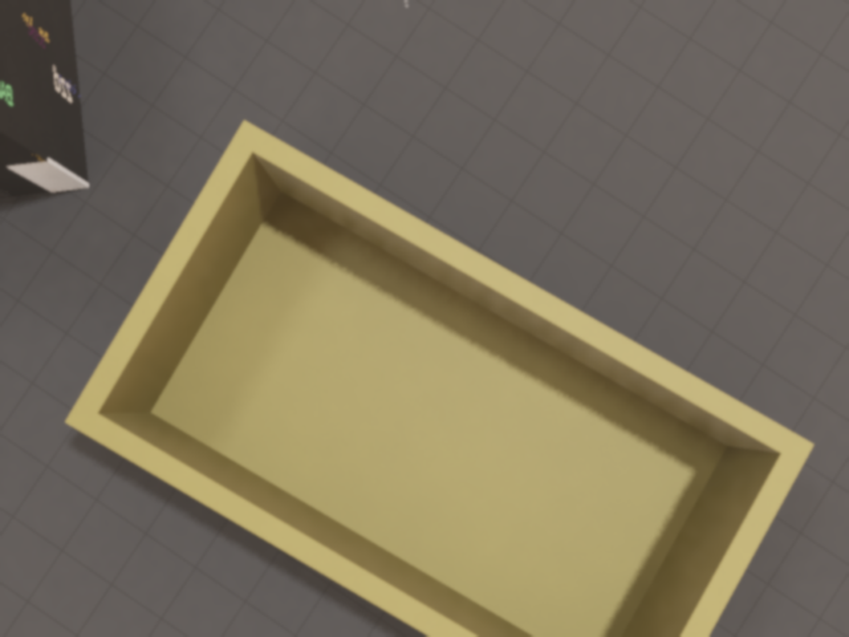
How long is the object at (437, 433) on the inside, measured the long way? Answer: about 11.8 cm
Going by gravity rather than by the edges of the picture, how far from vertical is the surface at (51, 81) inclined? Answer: about 0 deg
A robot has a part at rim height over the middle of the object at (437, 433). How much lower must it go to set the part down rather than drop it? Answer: about 4.3 cm
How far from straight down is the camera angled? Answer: about 4 deg
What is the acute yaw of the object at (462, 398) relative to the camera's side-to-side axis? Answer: about 30 deg
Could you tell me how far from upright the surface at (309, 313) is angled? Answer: about 90 deg
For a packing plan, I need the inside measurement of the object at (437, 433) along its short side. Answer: about 5.9 cm
